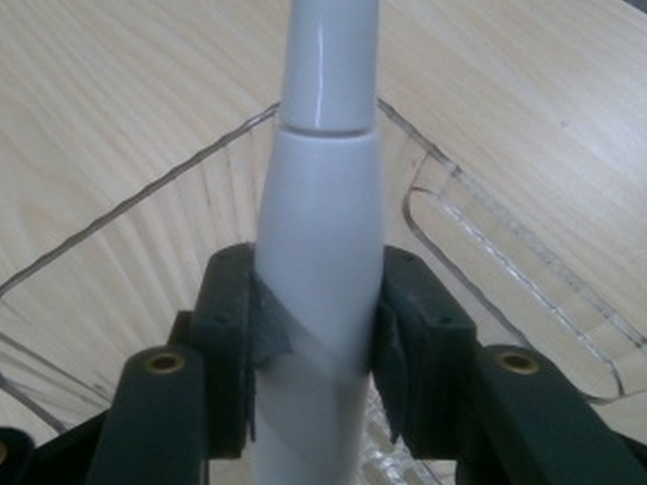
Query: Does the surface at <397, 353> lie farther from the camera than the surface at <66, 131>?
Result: nope
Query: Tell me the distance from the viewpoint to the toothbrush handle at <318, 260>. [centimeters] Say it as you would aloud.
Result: eight centimetres
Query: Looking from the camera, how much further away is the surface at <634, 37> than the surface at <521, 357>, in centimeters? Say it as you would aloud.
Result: twenty-four centimetres
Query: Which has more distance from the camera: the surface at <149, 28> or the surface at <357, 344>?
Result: the surface at <149, 28>
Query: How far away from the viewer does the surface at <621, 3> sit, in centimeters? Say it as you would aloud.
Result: thirty-two centimetres
